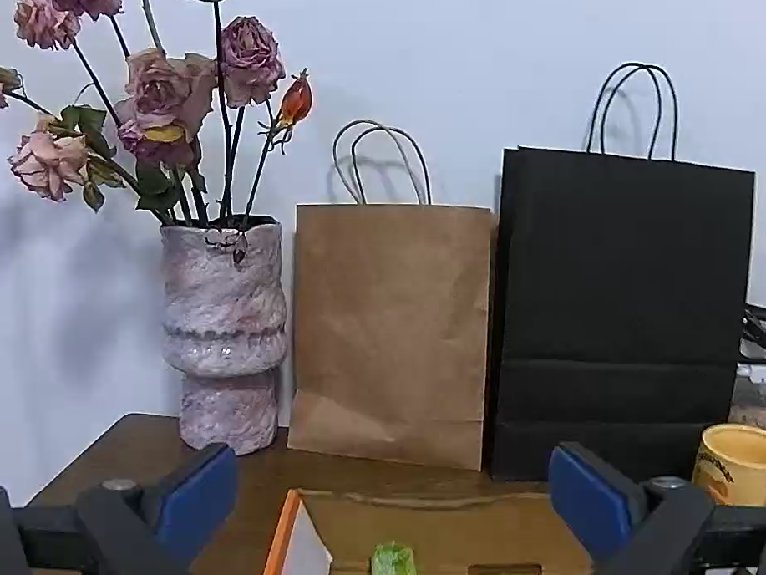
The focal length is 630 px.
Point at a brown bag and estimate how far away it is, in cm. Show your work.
Location: (391, 286)
Opposite edges: (294, 288), (488, 297)
Apparent size = √((488 - 294)² + (297 - 288)²) = 194 px
Physical size ≈ 20.7 cm
Distance = focal length × physical size / apparent size = 630 × 20.7 / 194 = 67.2 cm
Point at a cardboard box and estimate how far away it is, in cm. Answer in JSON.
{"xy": [498, 557], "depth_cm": 45.1}
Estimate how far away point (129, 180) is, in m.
0.56
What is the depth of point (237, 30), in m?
0.47
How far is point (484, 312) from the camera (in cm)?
62.6
